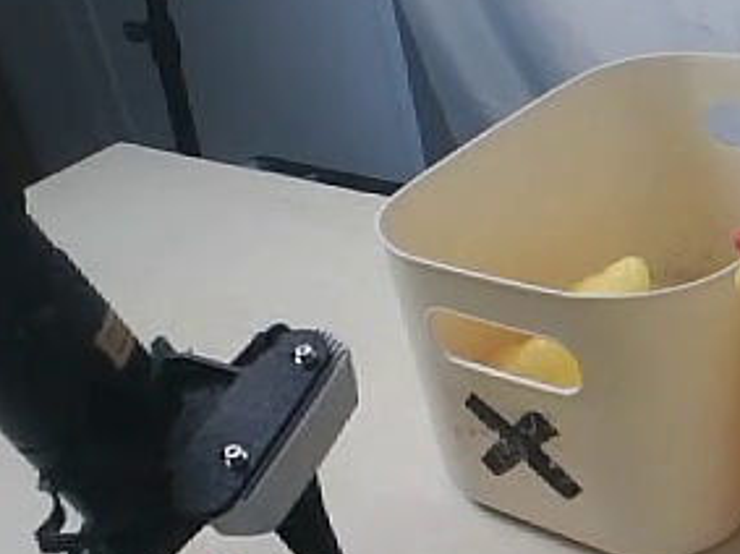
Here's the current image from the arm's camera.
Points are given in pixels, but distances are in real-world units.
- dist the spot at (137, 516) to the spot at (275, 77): 123.4 centimeters.
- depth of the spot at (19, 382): 40.9 centimeters.
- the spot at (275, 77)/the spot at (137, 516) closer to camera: The spot at (137, 516).
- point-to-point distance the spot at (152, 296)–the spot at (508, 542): 38.6 centimeters.
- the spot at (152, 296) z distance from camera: 89.4 centimeters.
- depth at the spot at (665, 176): 72.4 centimeters.
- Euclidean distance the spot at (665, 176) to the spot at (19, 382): 42.9 centimeters.
